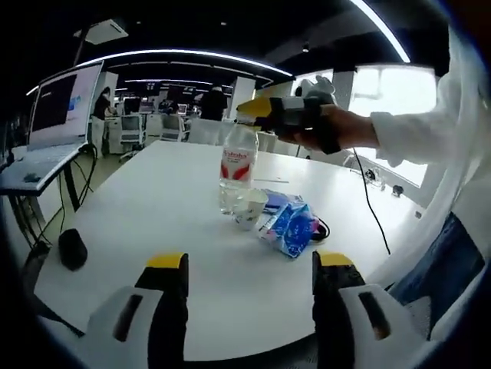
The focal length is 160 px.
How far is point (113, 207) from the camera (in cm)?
29.7
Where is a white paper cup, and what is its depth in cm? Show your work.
Pixel: (248, 211)
Endpoints: (238, 225), (261, 190)
Span in pixels = sqrt((261 - 238)^2 + (225 - 190)^2) = 42 px
Real span: about 9.4 cm
Distance from the camera = focal length * real span / span in pixels = 160 * 9.4 / 42 = 35.8 cm
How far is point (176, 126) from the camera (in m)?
2.517
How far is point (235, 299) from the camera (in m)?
0.196
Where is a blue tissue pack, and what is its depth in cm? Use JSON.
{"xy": [287, 231], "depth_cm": 33.0}
